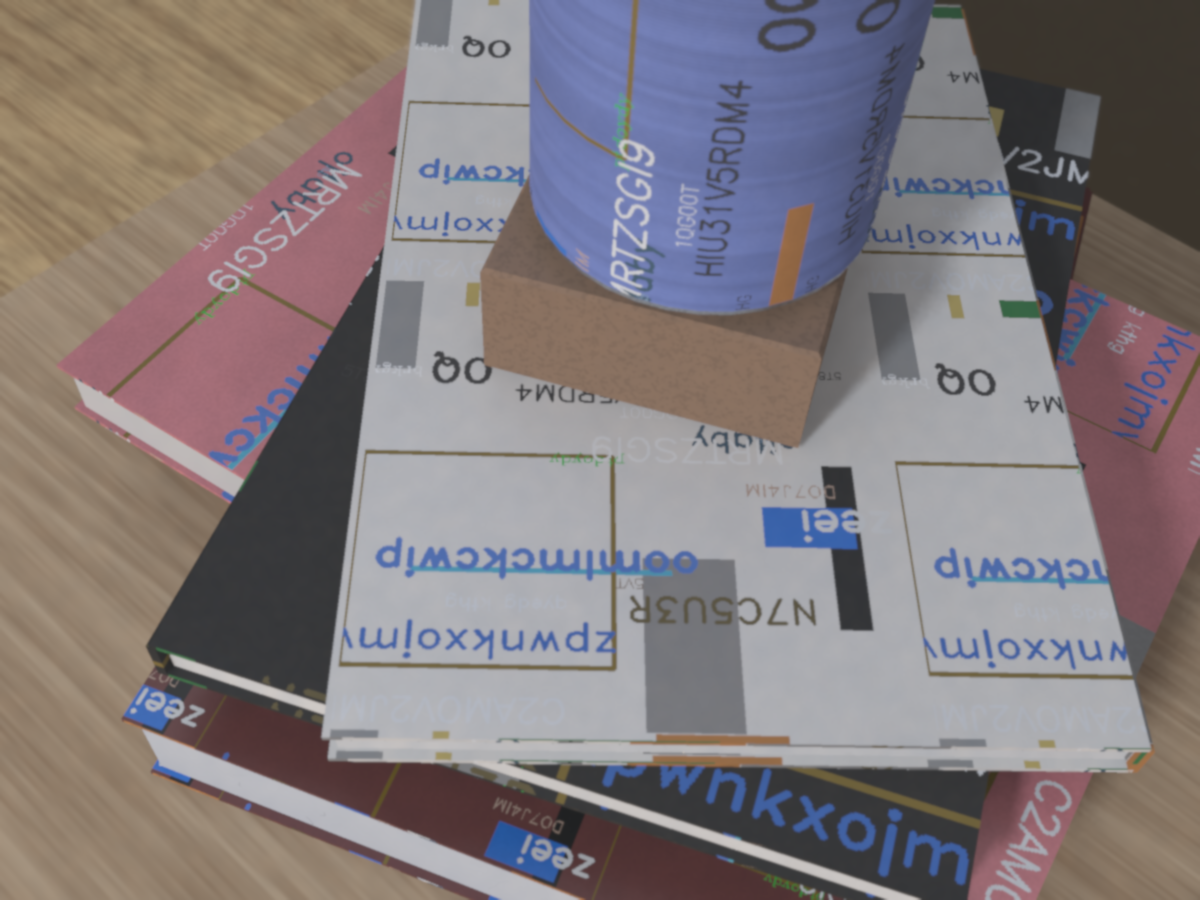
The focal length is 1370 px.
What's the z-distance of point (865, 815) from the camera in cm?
23.3 cm
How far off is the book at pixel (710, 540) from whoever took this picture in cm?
25.3 cm
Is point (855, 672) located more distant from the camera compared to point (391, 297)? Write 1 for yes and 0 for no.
0
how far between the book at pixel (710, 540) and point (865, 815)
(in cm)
5.5 cm
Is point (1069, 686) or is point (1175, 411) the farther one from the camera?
point (1175, 411)
